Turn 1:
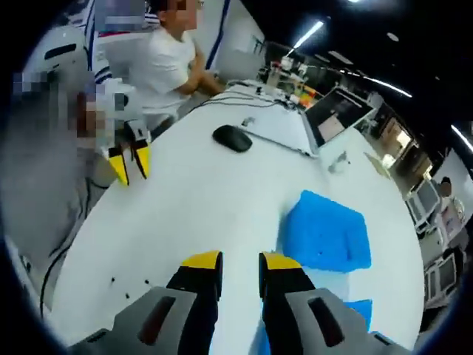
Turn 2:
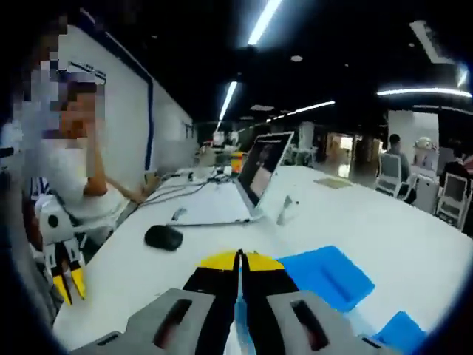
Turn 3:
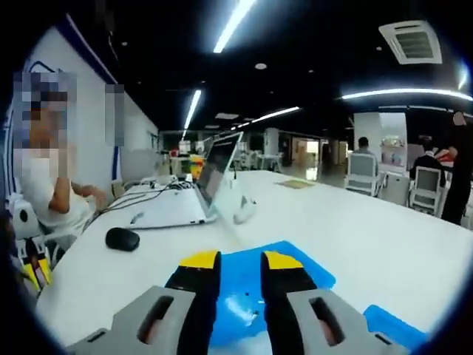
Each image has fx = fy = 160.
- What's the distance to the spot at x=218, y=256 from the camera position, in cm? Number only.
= 9.5
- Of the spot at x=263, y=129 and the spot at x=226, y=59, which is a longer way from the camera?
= spot at x=263, y=129
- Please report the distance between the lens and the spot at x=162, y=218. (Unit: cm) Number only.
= 40.6
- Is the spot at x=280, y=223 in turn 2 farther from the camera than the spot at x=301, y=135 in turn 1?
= no
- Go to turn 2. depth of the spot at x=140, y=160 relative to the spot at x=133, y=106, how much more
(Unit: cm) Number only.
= 44.8
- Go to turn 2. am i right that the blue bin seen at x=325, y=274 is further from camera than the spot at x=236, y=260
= yes
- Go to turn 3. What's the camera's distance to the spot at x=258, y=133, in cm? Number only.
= 514.3
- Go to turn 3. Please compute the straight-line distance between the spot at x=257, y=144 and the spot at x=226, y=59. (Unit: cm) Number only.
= 322.9
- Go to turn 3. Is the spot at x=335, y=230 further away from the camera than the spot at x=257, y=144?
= no
